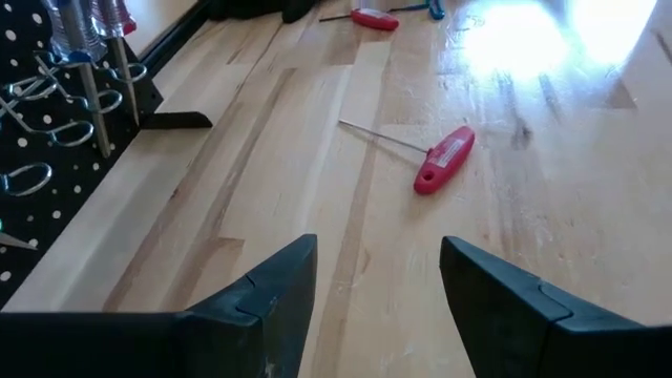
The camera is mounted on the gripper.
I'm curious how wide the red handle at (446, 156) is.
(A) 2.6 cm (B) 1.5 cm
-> (A) 2.6 cm
